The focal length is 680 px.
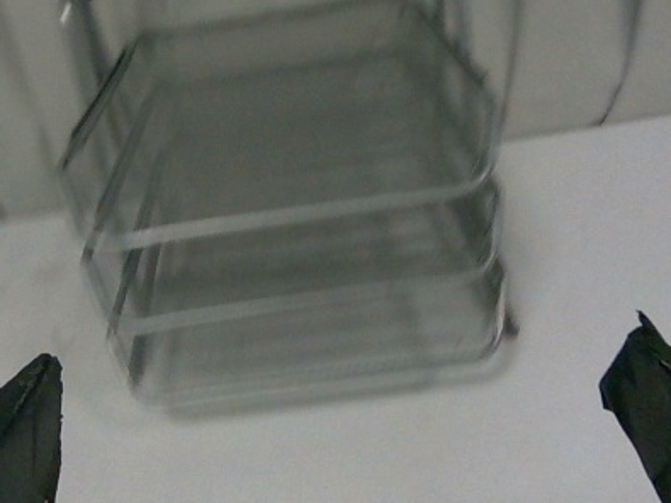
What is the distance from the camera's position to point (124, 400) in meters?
0.484

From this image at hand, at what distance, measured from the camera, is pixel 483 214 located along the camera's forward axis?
1.564ft

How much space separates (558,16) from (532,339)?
32.5 centimetres

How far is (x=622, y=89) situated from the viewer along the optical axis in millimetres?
699

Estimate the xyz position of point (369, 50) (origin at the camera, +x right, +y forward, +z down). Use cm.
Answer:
(3.2, 65.1, -19.5)

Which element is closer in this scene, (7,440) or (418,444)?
(7,440)

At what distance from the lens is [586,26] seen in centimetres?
65.9

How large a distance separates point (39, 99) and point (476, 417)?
49.5 cm

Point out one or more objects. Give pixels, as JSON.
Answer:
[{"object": "rack", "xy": [291, 199]}]

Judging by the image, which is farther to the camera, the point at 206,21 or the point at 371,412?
the point at 206,21

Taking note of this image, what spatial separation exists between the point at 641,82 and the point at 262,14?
1.251ft

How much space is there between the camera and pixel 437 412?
45.8cm

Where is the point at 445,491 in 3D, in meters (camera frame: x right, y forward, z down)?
(0.062, 0.408, 0.138)

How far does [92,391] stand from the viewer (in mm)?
493

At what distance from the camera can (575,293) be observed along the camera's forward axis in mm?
542

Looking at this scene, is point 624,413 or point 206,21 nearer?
point 624,413

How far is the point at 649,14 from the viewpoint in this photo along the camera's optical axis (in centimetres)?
65.2

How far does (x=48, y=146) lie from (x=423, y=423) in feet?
1.535
